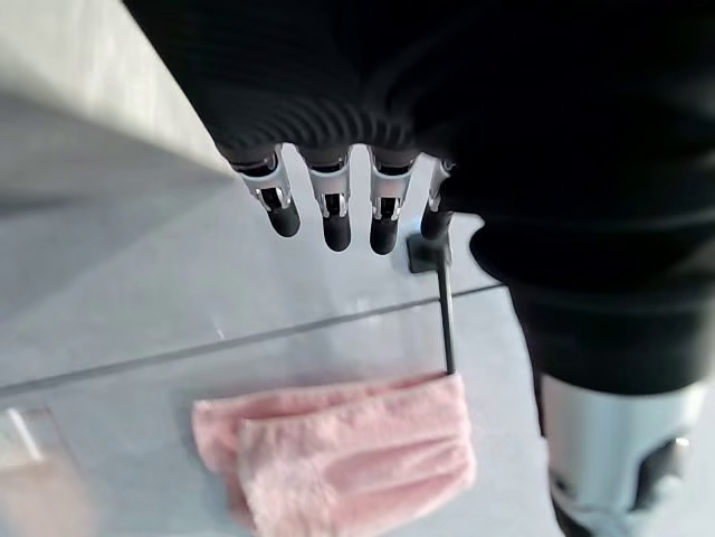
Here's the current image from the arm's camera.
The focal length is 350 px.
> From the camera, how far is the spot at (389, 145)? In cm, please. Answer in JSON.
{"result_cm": 8.1}
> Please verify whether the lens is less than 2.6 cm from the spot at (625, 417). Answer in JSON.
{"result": false}
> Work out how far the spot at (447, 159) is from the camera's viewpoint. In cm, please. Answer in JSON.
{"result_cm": 6.5}
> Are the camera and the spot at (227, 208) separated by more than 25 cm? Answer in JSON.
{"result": true}
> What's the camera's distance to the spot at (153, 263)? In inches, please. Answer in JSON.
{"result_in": 16.8}
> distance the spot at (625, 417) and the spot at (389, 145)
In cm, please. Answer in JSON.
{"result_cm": 7.2}
